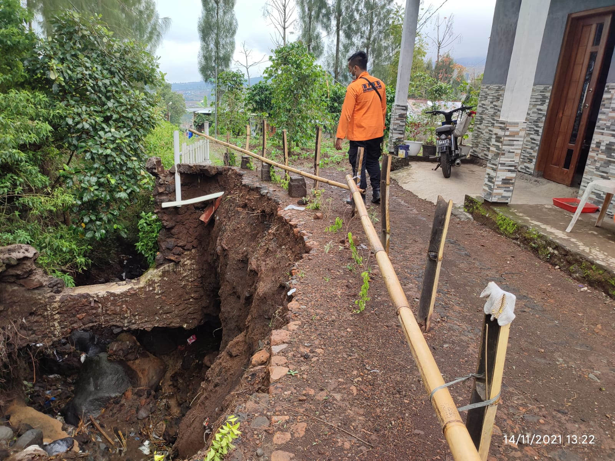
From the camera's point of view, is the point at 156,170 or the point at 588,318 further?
the point at 156,170

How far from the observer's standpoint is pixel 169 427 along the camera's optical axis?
22.2ft

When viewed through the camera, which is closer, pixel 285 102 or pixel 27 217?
pixel 27 217

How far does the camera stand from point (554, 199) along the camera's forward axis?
5.46m

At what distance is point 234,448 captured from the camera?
205 cm

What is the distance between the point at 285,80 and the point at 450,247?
736 cm

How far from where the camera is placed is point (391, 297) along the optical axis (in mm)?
2320

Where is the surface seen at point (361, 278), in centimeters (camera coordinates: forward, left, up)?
(387, -55, -50)

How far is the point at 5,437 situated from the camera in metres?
5.53

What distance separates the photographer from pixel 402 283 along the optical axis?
12.4ft

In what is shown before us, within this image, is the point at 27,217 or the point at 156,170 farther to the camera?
the point at 156,170

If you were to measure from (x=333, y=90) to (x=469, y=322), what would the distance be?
13.0 meters

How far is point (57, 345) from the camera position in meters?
7.27

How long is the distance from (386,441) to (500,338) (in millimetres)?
981

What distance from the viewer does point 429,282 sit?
292cm

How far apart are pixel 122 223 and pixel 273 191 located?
155 inches

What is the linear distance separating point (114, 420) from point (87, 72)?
20.2 ft

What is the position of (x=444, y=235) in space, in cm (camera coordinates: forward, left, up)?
(278, -101, -4)

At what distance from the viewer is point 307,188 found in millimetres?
6965

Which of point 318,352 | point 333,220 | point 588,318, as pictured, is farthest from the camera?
point 333,220

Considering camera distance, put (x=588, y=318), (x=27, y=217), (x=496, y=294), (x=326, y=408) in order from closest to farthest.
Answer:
(x=496, y=294) < (x=326, y=408) < (x=588, y=318) < (x=27, y=217)

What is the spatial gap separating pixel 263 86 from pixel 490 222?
37.5ft

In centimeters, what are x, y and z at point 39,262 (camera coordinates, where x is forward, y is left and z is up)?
(673, 478, -58)
